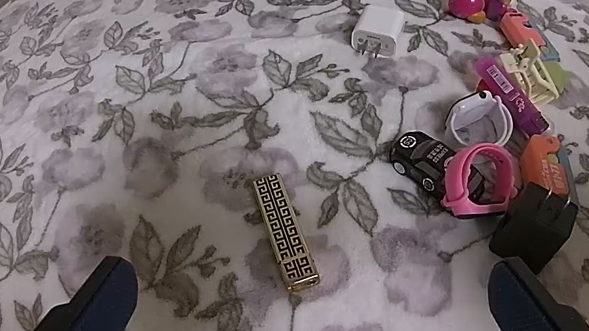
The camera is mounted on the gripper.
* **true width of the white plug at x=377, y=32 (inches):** 1.7
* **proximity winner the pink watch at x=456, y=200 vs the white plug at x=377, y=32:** pink watch
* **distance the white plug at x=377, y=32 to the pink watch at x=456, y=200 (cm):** 18.1
